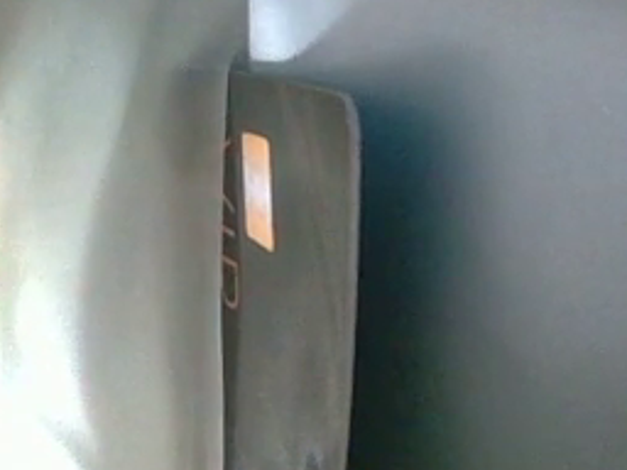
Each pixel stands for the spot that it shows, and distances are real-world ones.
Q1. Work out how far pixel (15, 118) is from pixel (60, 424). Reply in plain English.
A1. It comes to 4.4 centimeters.

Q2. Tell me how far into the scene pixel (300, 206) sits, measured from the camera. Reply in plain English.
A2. Pixel (300, 206) sits about 9.3 centimeters away.

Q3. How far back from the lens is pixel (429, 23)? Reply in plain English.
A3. It's 8.6 centimeters away.

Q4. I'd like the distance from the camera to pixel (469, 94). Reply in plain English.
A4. The camera is 8.4 centimeters from pixel (469, 94).

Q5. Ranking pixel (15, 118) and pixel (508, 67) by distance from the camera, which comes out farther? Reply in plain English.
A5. It's pixel (15, 118).

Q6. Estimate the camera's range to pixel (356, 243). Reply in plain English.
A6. The depth is 8.6 centimeters.

